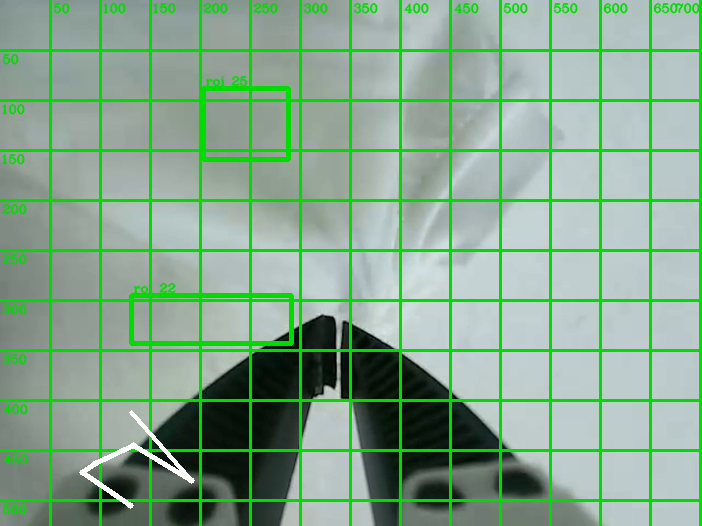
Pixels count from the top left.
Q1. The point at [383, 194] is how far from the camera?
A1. Looking through the camera, the point at [383, 194] is about 172mm away.

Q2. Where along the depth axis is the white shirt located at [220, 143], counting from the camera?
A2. The distance from the camera to the white shirt located at [220, 143] is 167mm.

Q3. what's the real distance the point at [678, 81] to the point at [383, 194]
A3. Taking depth into account, the point at [678, 81] and the point at [383, 194] are 100mm apart.

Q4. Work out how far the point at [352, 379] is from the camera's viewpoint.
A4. The point at [352, 379] is at a depth of 116mm.

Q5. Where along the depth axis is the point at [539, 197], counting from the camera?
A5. From where the picture was taken, the point at [539, 197] is about 175mm away.

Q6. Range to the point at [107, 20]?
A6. From where the picture was taken, the point at [107, 20] is about 152mm away.

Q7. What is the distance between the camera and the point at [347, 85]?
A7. The camera sees the point at [347, 85] at a depth of 160mm.

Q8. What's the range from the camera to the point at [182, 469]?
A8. The photo places the point at [182, 469] at a depth of 79mm.

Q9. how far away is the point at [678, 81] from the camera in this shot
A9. The point at [678, 81] is at a depth of 159mm.

